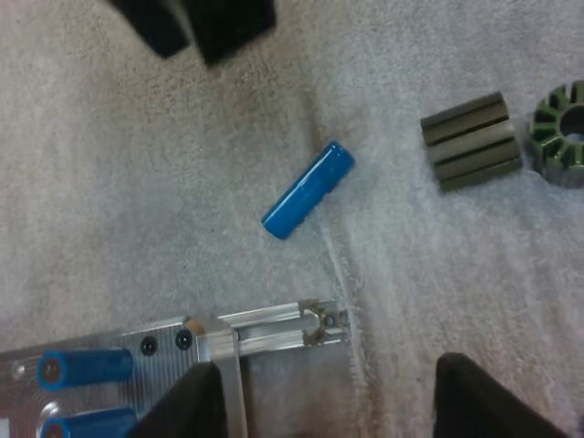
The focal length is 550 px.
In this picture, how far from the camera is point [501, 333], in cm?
28.1 cm.
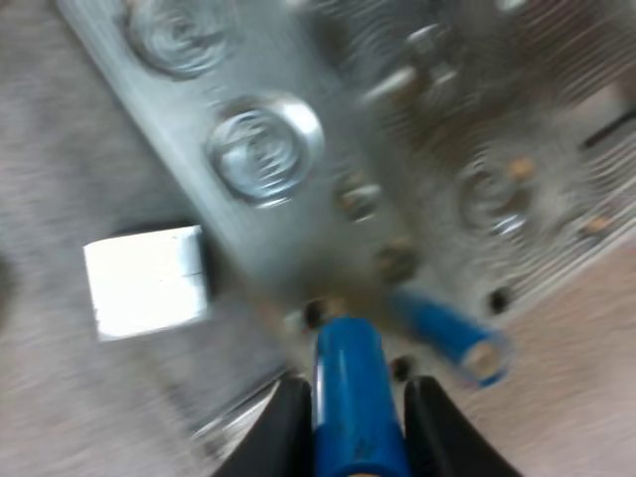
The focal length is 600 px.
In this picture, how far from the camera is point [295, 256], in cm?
22.7 cm.
